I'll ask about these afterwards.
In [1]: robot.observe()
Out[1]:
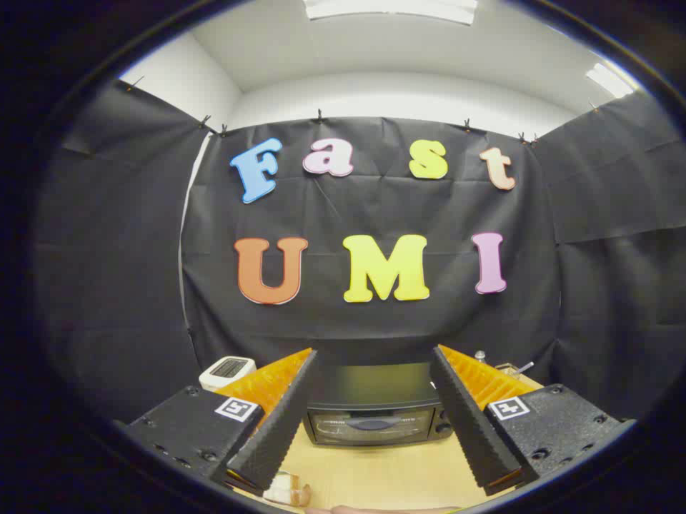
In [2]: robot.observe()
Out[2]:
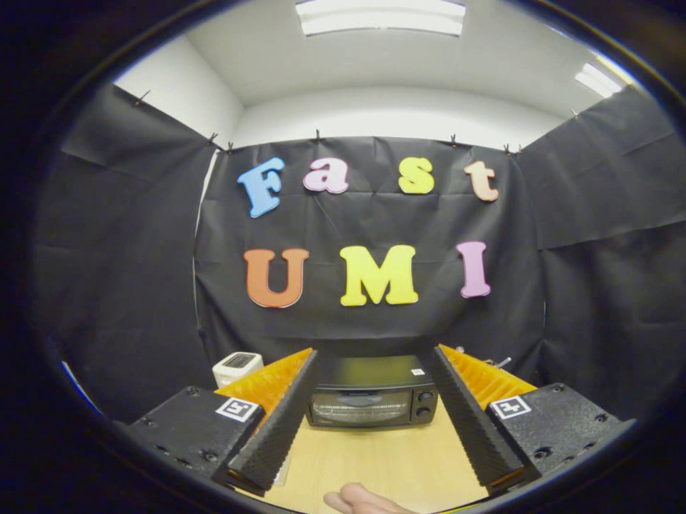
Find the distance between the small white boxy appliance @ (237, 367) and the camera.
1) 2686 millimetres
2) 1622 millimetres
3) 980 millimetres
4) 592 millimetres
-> 4
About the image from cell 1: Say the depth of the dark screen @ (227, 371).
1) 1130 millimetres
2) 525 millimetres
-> 2
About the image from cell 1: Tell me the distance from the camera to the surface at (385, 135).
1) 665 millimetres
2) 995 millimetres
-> 2
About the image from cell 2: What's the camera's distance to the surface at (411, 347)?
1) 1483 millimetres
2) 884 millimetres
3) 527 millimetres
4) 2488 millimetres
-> 2
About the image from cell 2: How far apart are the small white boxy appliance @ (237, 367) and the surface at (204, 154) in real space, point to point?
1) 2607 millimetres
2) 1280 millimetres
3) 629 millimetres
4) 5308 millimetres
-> 2
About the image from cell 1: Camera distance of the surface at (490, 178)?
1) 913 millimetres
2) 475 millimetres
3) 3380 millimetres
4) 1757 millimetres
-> 1
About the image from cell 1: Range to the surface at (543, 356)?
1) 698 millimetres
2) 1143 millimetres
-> 1
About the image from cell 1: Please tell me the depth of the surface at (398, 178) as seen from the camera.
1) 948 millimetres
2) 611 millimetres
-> 1
